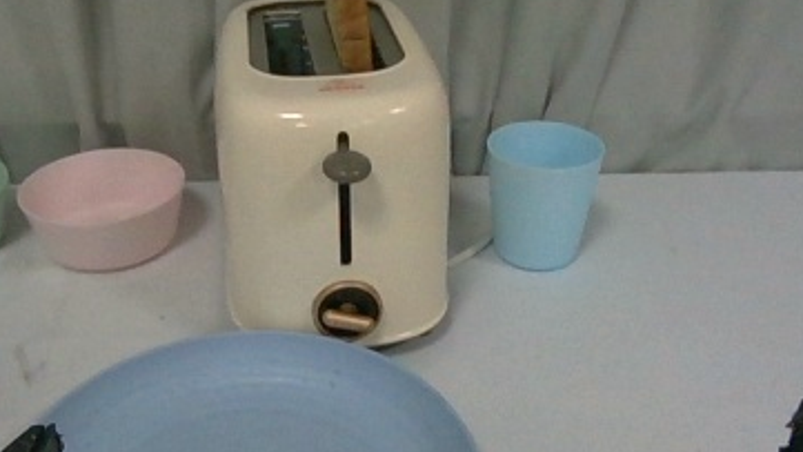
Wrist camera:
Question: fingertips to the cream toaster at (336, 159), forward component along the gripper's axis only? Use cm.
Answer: 33 centimetres

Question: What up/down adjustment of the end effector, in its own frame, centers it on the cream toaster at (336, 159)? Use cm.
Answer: down by 12 centimetres

